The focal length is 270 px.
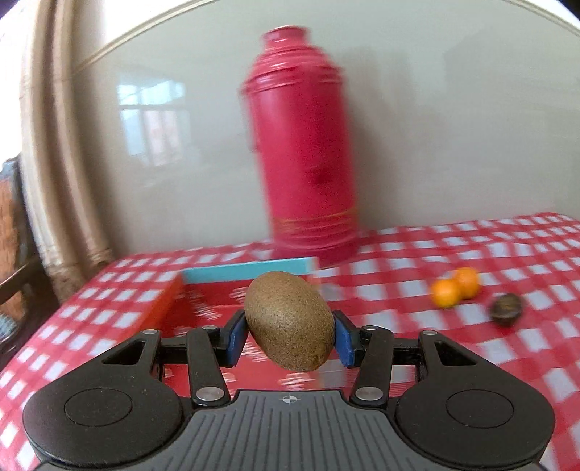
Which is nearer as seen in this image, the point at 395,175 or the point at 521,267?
the point at 521,267

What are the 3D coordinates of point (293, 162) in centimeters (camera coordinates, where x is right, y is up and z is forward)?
(0.4, 11.5, 34.0)

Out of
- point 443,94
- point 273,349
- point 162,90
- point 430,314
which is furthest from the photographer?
point 162,90

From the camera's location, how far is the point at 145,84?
451mm

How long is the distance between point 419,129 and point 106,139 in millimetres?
698

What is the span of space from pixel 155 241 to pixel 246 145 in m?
0.33

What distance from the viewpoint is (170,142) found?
502mm

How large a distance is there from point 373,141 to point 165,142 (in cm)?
42.6

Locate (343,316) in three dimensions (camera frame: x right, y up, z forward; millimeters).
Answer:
(26, -32, 127)

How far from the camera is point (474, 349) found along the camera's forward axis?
0.667 feet

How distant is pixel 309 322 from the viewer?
116 mm

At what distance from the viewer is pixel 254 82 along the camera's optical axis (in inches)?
12.42

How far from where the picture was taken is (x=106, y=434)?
3.7 cm

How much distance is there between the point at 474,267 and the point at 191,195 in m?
0.54

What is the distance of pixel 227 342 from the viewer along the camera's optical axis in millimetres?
100

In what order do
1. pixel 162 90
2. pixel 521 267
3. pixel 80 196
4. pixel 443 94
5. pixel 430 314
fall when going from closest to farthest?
pixel 430 314, pixel 521 267, pixel 443 94, pixel 162 90, pixel 80 196

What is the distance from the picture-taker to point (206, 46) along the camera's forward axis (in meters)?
0.41

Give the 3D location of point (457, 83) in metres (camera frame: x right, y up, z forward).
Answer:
(0.324, 0.324, 0.373)

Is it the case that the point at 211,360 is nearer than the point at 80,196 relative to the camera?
Yes

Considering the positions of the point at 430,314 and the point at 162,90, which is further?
the point at 162,90

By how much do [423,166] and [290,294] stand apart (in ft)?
1.50

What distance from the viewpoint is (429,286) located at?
31.0 centimetres

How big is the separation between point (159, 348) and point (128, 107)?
2.048 feet
